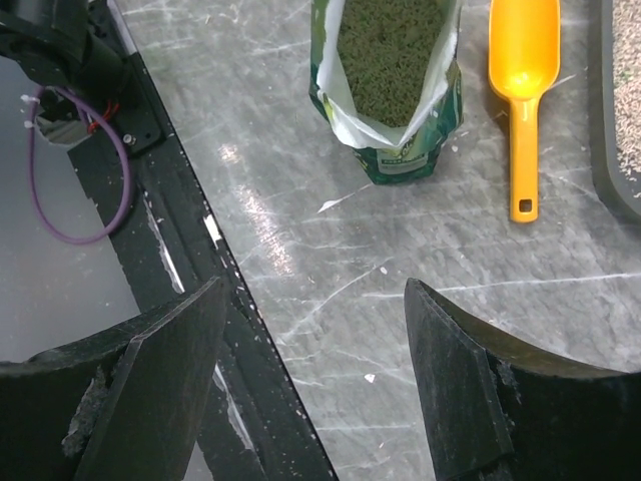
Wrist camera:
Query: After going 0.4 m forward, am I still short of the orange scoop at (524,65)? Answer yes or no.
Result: No.
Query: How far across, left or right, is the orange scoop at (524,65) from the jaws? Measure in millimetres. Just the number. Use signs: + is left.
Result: -190
